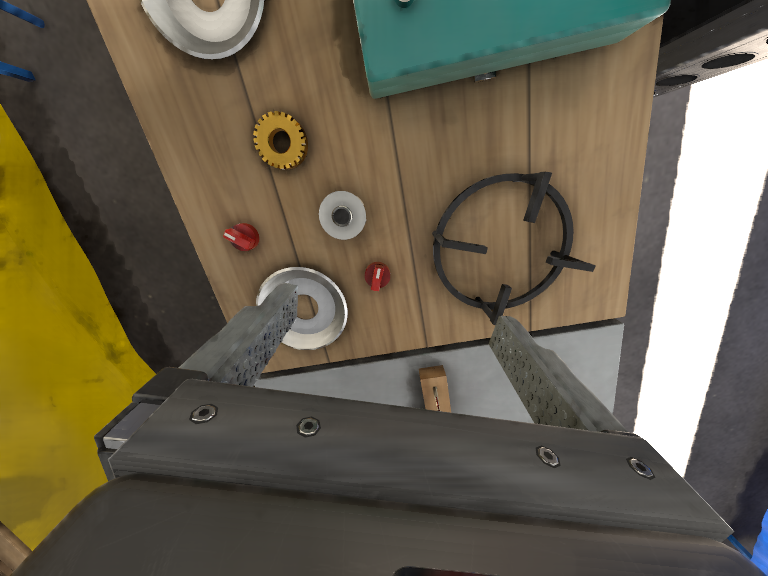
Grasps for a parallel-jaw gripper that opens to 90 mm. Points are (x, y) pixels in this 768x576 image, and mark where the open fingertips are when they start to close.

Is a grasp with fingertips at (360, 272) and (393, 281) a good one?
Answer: Yes

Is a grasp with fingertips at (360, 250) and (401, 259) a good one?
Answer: No

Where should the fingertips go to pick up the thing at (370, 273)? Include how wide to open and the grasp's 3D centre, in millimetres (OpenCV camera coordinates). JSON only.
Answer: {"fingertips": [[358, 272], [396, 276]], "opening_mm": 54, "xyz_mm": [-9, -19, 380]}

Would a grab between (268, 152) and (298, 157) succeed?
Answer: No

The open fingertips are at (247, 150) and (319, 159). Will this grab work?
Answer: Yes

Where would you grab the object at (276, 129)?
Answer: [[275, 175], [292, 106]]

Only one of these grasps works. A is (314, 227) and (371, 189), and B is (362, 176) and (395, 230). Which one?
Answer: A

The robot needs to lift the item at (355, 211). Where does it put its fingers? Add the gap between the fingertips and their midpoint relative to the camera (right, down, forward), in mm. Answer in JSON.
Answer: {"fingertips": [[328, 186], [360, 240]], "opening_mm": 76, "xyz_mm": [-49, -93, 343]}

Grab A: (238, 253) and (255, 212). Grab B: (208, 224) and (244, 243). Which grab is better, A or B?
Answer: A

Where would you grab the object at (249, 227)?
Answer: [[228, 224], [263, 244]]

